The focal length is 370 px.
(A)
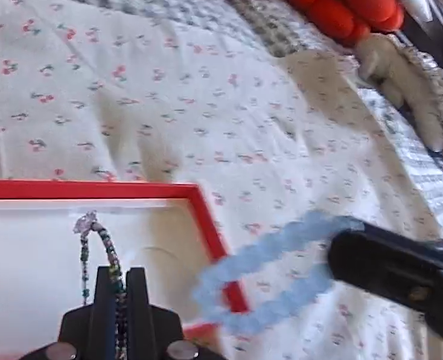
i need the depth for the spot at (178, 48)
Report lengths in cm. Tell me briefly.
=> It's roughly 39.5cm from the lens.
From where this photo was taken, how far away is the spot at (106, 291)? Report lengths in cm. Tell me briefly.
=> The camera is 9.9cm from the spot at (106, 291).
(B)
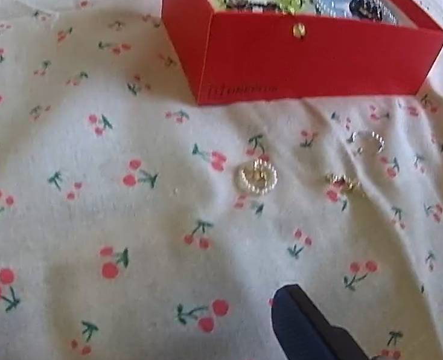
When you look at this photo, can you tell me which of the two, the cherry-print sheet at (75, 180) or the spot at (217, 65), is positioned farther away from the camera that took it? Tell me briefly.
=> The spot at (217, 65), by depth.
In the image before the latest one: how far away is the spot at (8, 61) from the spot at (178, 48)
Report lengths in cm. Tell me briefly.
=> It's about 19.0cm.
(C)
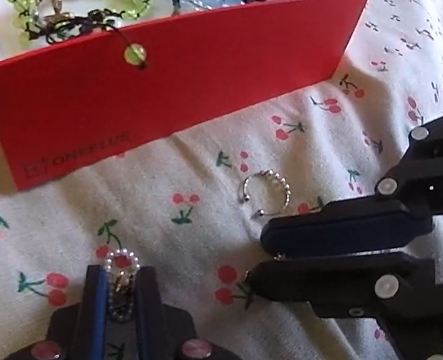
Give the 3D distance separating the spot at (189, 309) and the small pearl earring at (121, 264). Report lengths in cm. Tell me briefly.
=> My estimate is 2.7cm.
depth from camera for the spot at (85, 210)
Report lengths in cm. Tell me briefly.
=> It's 12.4cm away.
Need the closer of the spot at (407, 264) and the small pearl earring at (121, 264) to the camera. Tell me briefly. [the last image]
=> I'd say the spot at (407, 264).
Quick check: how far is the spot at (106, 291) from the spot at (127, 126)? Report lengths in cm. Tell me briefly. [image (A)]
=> The distance is about 22.8cm.
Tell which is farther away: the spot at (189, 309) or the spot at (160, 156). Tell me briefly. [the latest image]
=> The spot at (160, 156) is the more distant one.
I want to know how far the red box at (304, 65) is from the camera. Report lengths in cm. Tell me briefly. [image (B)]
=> It's roughly 19.6cm from the lens.
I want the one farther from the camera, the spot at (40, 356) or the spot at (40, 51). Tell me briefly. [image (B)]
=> My answer is the spot at (40, 51).
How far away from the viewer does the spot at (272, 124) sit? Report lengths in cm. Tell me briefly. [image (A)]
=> It's 45.7cm away.
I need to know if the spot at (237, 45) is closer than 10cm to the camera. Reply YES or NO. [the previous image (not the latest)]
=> NO
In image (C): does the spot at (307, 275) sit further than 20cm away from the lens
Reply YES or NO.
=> NO
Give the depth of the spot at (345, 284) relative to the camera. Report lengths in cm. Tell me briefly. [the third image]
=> About 10.3cm.
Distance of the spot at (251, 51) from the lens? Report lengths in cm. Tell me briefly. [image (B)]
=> It's 17.7cm away.
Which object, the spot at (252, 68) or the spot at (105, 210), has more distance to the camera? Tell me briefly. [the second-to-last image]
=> The spot at (252, 68) lies farther out.
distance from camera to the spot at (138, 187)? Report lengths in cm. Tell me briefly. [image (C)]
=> Its depth is about 13.3cm.
